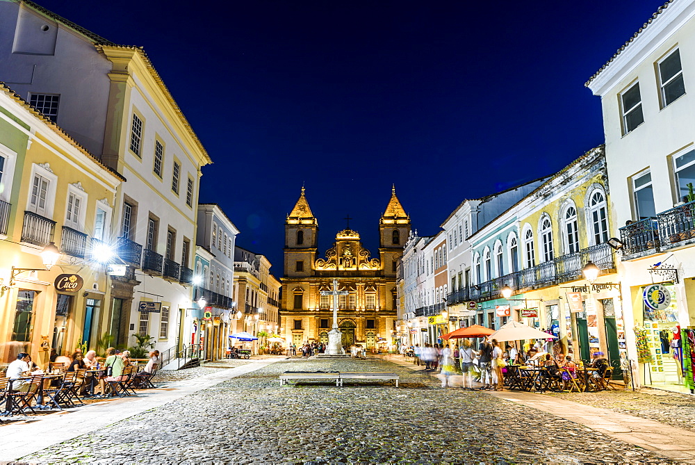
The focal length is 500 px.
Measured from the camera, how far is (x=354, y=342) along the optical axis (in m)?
68.5

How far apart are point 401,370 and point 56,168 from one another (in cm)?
1745

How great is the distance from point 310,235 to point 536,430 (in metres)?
64.4

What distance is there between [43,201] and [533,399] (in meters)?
13.4

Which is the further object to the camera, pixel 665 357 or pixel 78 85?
pixel 78 85

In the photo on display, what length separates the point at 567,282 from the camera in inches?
706

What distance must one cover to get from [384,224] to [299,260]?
1333 centimetres

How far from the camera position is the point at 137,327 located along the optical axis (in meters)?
18.7

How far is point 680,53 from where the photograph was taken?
12914mm

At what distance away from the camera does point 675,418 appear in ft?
31.1

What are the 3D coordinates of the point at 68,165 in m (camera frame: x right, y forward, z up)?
(-7.54, 13.61, 1.80)

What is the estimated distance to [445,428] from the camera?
8.59 meters

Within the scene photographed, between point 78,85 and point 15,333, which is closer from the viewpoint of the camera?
point 15,333

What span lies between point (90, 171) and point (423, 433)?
12.1 meters

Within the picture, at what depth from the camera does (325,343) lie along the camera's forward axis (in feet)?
209

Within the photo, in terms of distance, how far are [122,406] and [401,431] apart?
6.54 m

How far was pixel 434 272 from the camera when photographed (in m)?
39.8

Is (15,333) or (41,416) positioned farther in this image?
(15,333)

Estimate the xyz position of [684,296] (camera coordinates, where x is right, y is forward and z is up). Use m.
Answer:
(8.42, 12.59, -1.60)

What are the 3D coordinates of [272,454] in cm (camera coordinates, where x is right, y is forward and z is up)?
(-101, 674, -298)

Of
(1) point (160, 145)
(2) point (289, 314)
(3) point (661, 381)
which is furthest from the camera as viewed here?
(2) point (289, 314)

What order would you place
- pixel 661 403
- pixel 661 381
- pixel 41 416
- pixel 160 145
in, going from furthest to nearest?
pixel 160 145, pixel 661 381, pixel 661 403, pixel 41 416

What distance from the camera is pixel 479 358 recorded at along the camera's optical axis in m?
16.4
